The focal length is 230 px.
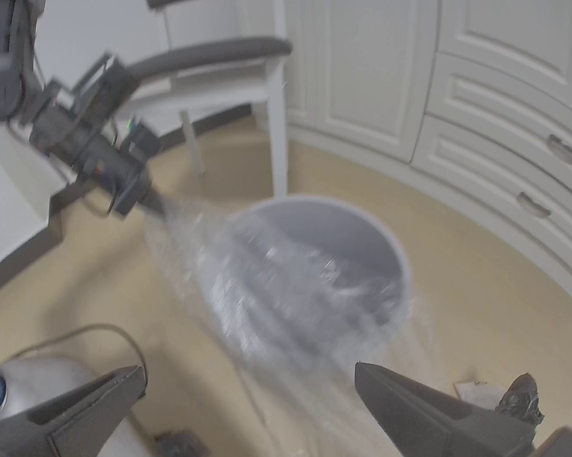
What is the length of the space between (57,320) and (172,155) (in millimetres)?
870

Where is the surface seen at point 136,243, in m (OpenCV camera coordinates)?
(-0.438, 0.037, 0.582)

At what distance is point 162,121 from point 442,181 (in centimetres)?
122.0

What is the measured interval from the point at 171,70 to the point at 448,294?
69.7 centimetres

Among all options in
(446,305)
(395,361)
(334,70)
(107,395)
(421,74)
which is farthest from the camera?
(334,70)

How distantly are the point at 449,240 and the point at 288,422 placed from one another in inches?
24.46

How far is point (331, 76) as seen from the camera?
74.6 cm

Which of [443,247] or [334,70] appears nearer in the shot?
[443,247]

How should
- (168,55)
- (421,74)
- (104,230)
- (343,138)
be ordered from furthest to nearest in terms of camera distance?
(343,138), (104,230), (421,74), (168,55)

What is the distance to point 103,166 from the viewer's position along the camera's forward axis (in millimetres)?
204

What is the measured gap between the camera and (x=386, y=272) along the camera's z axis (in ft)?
0.878

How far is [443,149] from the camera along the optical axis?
626mm

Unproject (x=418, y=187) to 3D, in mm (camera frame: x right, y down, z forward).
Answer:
(467, -149, 765)

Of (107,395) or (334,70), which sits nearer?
(107,395)

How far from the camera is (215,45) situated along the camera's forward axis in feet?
0.891

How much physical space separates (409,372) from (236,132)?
1219mm

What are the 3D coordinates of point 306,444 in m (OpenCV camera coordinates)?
(0.049, 0.338, 0.273)

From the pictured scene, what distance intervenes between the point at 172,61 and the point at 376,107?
65.2 cm

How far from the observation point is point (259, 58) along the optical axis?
0.280 metres

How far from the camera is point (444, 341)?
0.398 m

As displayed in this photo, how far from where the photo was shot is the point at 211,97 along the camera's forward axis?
1.081ft

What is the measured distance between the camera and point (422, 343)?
39.8 centimetres
